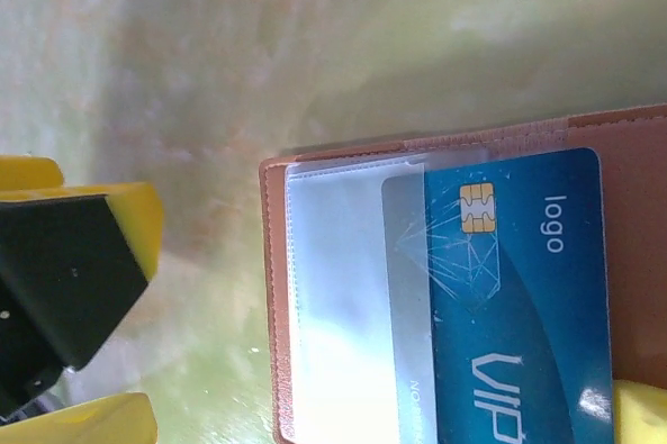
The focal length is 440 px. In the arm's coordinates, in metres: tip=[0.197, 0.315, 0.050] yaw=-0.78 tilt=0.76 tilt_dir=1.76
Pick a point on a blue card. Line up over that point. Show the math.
Blue card: pixel (517, 337)
Spot straight below the gripper: (425, 377)
Error right in the image ~ 0.024 m
Error up in the image ~ 0.014 m
Image right, in the arm's axes = (cos(yaw), sin(yaw)) = (cos(-0.78), sin(-0.78)) = (0.711, -0.703)
Image up, in the arm's axes = (-sin(yaw), cos(yaw)) = (0.703, 0.711)
Move = error right * image right + error up * image up = 0.024 * (0.711, -0.703) + 0.014 * (0.703, 0.711) = (0.027, -0.007) m
Target = tip + move = (0.197, 0.315) + (0.027, -0.007) = (0.224, 0.308) m
Length of the move = sqrt(0.027**2 + (-0.007)**2) = 0.028 m
Lined up before moving (within 0.02 m)? 0.028 >= 0.02, so no
